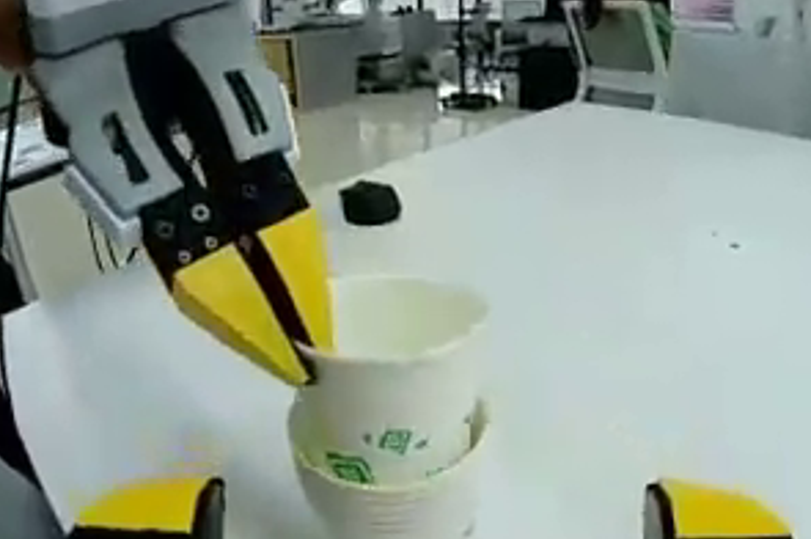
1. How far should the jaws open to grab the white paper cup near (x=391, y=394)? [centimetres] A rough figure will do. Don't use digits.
Five centimetres.
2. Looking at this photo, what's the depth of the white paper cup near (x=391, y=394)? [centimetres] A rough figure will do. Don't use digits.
Sixteen centimetres.
